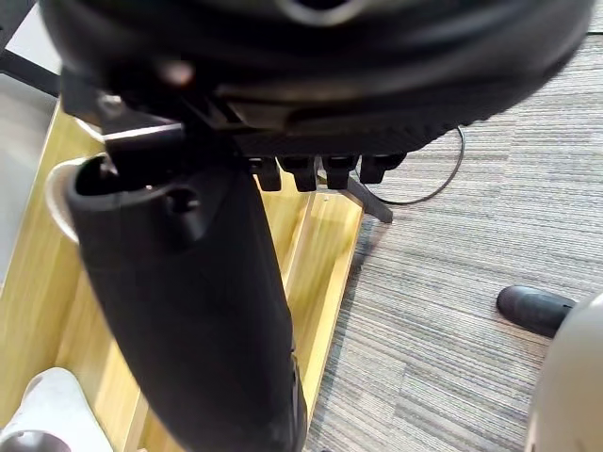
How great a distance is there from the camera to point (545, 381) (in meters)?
0.157

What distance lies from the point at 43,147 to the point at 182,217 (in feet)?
1.378

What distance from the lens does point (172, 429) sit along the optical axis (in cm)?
6.2

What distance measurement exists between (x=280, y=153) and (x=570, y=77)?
0.685 meters

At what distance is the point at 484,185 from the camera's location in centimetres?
53.5

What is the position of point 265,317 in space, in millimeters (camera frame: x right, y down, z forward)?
(-9, 19, 63)

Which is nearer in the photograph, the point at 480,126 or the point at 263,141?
the point at 263,141

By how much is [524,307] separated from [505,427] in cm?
19.6

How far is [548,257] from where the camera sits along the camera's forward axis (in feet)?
1.519

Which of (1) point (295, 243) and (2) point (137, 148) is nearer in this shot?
(2) point (137, 148)

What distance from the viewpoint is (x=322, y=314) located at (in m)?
0.553

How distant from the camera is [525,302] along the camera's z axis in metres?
0.448

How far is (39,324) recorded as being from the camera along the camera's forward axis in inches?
13.94

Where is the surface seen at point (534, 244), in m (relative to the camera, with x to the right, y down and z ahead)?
(0.385, 0.024, 0.476)

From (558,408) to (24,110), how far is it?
558mm

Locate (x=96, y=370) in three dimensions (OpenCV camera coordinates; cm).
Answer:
(-22.4, 15.0, 30.3)

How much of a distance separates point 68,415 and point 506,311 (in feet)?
1.976

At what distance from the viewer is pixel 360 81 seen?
4.6 centimetres

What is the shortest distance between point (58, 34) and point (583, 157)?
0.657 meters

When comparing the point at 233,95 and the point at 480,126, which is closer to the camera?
the point at 233,95

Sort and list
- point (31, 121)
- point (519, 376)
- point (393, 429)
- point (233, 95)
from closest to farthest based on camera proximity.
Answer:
point (233, 95)
point (31, 121)
point (519, 376)
point (393, 429)

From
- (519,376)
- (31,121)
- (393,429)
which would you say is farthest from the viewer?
(393,429)

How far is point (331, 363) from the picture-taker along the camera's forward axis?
630 mm
